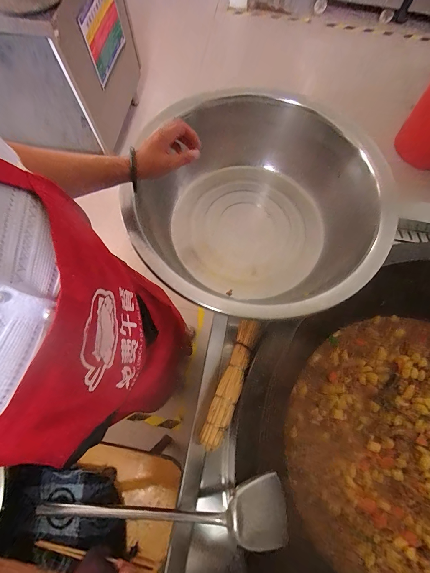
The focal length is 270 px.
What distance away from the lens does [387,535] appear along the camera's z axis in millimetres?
662

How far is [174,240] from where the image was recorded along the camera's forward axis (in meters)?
0.718

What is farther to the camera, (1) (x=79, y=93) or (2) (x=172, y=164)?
(1) (x=79, y=93)

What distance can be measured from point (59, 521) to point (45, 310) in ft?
2.082

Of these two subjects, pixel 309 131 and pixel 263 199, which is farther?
pixel 263 199

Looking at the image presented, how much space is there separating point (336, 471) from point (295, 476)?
0.365 ft

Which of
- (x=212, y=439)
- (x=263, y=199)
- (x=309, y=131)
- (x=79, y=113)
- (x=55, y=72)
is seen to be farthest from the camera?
(x=79, y=113)

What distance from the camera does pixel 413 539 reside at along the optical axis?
2.148 feet

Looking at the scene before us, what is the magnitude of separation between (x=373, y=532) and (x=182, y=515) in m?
0.515

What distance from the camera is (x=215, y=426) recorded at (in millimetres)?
551

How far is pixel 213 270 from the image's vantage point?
2.282 ft

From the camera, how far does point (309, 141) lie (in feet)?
2.288

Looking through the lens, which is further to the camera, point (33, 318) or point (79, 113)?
point (79, 113)

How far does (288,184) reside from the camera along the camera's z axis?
772 mm

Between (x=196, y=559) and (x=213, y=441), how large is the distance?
0.326 m

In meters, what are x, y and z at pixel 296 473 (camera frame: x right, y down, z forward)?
(0.215, 0.492, 0.706)

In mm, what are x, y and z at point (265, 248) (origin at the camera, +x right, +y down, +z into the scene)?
(135, -101, 720)

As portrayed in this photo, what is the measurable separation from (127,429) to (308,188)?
4.433ft

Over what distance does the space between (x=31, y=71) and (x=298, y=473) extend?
1.911 meters

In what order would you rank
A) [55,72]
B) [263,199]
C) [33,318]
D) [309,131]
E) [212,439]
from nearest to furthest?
[33,318] → [212,439] → [309,131] → [263,199] → [55,72]

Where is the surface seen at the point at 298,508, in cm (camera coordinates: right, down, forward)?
(21.2, 56.8, 68.7)

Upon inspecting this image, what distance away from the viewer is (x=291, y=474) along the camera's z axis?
70.5 centimetres

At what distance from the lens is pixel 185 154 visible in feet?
1.521
